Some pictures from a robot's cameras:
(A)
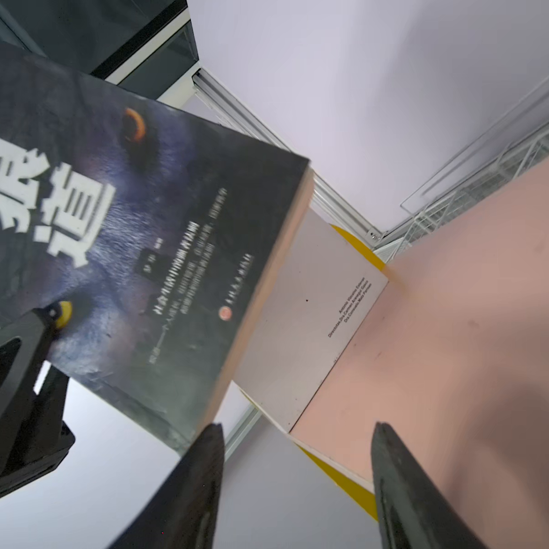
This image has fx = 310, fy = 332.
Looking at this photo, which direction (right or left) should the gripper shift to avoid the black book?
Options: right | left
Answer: right
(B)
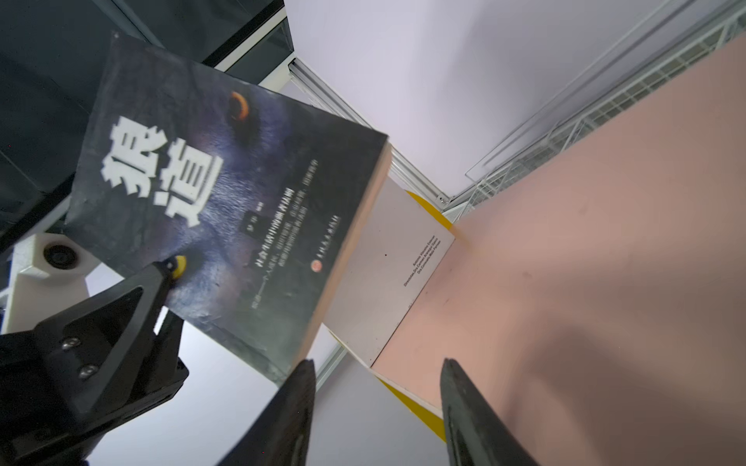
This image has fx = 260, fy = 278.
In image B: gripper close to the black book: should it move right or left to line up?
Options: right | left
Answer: left
